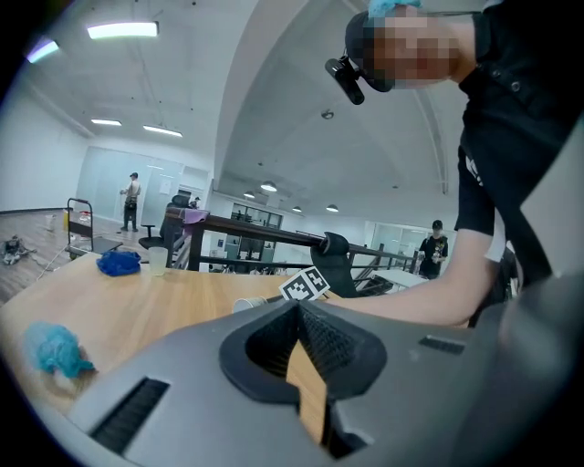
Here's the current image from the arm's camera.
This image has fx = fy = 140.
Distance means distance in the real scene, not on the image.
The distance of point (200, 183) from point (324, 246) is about 202 inches.
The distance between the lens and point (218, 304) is 15 inches.
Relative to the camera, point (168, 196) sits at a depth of 137 inches.
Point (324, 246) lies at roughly 34 inches from the camera.
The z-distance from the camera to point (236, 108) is 42 inches.
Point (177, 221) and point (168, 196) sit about 183 inches from each other.
